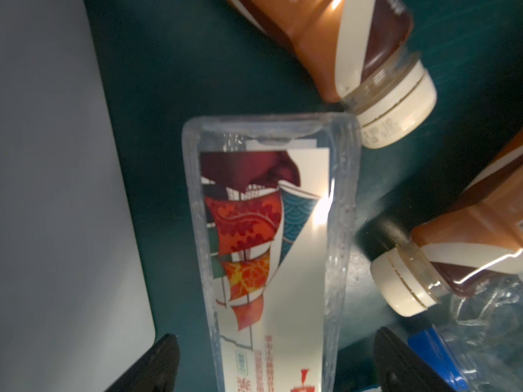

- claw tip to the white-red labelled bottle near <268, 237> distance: 4.7 centimetres
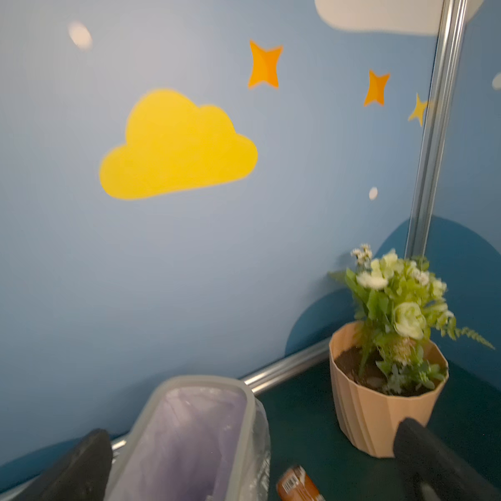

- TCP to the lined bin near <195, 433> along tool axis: 19.6 centimetres
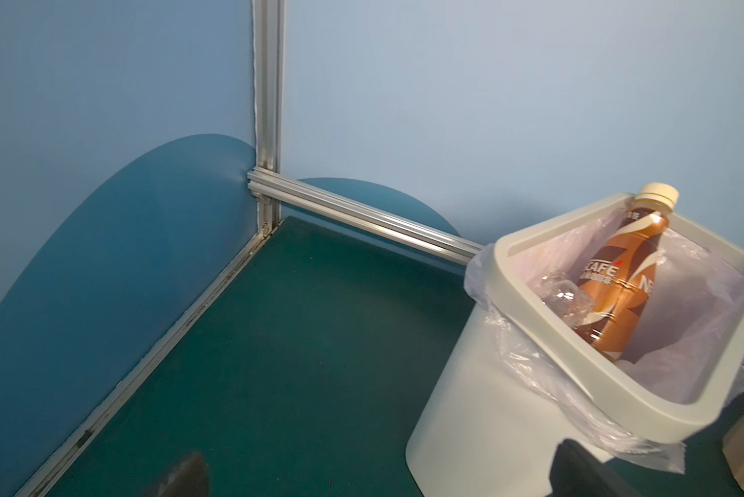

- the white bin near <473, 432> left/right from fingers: right: 8.1 centimetres
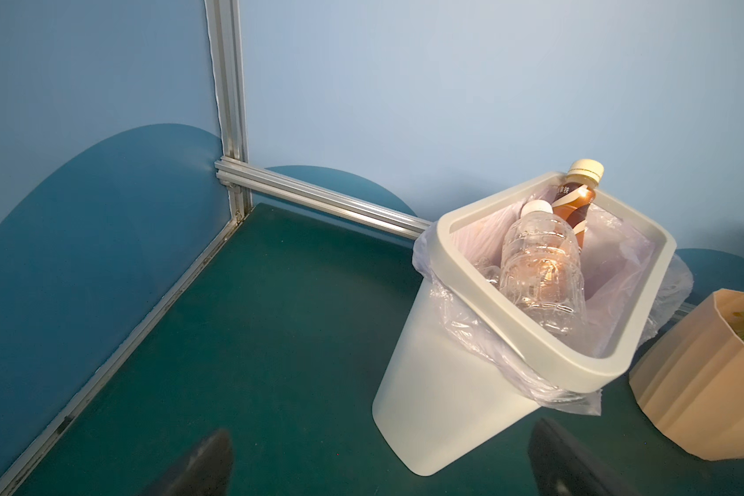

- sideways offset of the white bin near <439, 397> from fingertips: right: 5.7 centimetres
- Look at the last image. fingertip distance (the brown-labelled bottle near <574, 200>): 31.4 centimetres
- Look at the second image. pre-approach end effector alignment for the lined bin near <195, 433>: left: 7.1 centimetres; down: 28.0 centimetres
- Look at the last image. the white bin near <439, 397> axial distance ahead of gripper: 11.7 centimetres
